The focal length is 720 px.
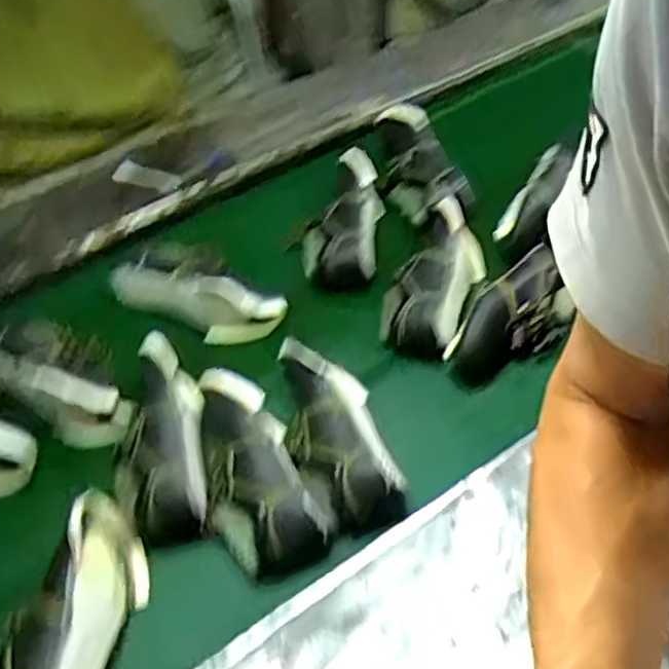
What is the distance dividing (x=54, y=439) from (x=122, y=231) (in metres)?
0.402

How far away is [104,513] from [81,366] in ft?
1.013

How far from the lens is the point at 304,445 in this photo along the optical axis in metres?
0.966

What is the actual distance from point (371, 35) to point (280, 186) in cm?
79.3

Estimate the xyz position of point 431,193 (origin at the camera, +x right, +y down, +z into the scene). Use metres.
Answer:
(0.169, -0.246, 1.248)

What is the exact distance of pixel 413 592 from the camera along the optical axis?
31.68 inches

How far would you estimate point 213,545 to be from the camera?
0.916 meters

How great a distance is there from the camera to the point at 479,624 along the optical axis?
30.65 inches

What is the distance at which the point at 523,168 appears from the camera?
1.626 m

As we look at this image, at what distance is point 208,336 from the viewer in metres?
1.200

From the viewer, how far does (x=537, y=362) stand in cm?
105.6

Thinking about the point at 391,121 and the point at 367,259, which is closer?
the point at 367,259

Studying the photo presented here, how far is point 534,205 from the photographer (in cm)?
119.9

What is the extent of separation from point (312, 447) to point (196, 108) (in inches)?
54.10

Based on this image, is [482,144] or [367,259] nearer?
[367,259]

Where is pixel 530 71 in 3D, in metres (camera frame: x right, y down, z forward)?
(0.458, -0.615, 1.652)

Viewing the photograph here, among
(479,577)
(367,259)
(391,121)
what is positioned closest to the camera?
(479,577)

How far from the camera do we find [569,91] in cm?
165.8

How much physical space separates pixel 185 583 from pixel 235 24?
1607mm

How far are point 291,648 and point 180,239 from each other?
2.682 ft

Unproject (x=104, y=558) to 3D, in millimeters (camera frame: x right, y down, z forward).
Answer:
(-295, 288, 946)

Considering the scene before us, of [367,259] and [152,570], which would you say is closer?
[152,570]

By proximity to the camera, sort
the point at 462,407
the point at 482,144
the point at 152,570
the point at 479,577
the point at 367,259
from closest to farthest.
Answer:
1. the point at 479,577
2. the point at 152,570
3. the point at 462,407
4. the point at 367,259
5. the point at 482,144
